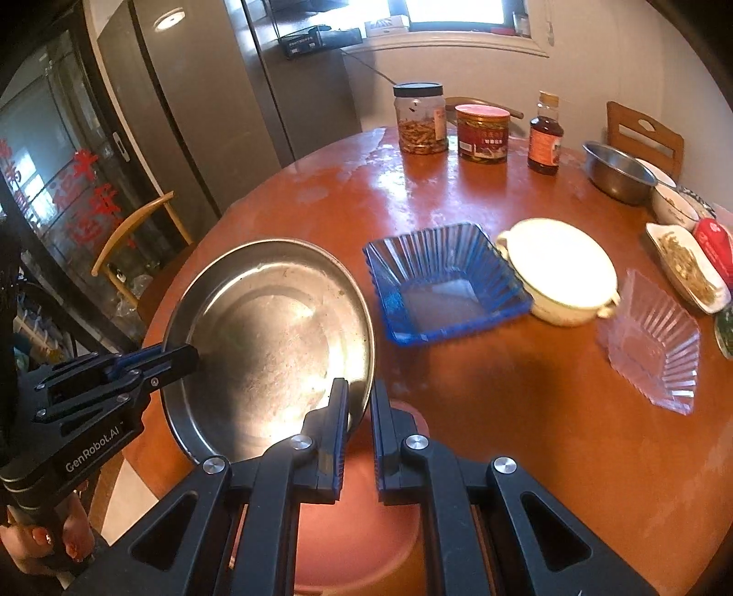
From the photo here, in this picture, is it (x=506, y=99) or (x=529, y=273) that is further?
(x=506, y=99)

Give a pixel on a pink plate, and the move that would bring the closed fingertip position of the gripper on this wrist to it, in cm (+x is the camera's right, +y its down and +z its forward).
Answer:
[361,527], offset (-0.1, 10.5, 2.0)

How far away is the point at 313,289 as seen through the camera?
161 mm

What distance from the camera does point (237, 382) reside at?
0.153 meters

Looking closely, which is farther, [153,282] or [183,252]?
[183,252]

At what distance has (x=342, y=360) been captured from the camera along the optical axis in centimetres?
14.5

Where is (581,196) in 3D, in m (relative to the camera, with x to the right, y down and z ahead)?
(0.357, -0.191, 0.328)

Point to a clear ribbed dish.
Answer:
(655, 344)

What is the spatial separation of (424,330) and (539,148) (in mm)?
398

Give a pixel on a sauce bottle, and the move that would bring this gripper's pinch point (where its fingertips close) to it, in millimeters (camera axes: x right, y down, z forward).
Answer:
(544, 137), offset (299, -326, 195)

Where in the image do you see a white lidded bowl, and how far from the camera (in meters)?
(558, 271), 0.193 meters

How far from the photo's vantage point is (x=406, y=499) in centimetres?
6.9

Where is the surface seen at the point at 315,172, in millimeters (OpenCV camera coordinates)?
(-88, -270, 489)

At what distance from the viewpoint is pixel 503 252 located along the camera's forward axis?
8.86 inches

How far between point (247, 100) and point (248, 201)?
19.14 inches

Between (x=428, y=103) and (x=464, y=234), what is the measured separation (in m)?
0.321

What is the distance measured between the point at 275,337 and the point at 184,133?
3.824ft

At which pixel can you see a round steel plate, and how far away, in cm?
(274,334), 15.9 cm

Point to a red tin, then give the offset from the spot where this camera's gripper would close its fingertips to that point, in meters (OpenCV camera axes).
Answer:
[483,133], offset (0.203, -0.340, 0.245)

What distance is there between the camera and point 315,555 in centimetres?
14.0

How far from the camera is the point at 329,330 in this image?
0.501ft

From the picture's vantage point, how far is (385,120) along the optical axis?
45.60 inches

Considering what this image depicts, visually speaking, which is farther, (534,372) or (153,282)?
(153,282)
